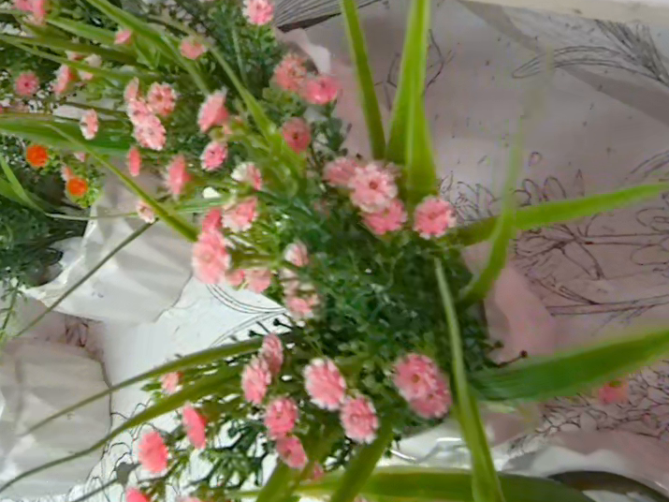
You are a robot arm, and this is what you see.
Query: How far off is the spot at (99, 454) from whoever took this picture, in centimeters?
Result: 37.9 cm.
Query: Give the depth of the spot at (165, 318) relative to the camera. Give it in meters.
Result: About 0.387 m from the camera.
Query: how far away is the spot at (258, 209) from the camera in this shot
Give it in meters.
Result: The camera is 0.157 m from the spot at (258, 209).
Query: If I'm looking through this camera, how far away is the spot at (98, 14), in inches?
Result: It's roughly 8.8 in from the lens.
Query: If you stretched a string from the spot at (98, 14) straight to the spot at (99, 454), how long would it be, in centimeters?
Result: It comes to 26.0 cm.
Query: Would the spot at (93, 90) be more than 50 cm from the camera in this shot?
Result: no
